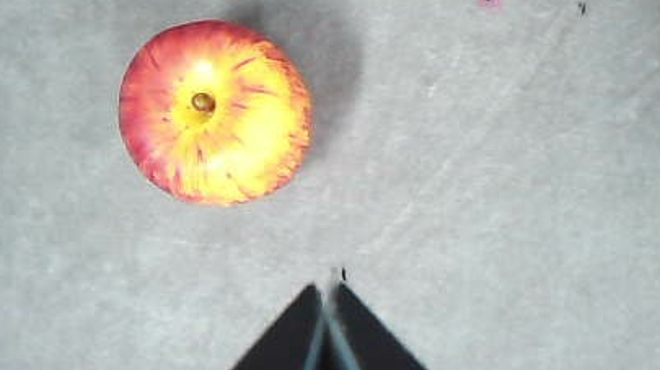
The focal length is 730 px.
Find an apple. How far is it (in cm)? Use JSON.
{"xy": [215, 113], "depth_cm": 28.2}
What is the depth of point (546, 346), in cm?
30.7
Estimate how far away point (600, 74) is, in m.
0.304
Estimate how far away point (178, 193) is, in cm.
28.8
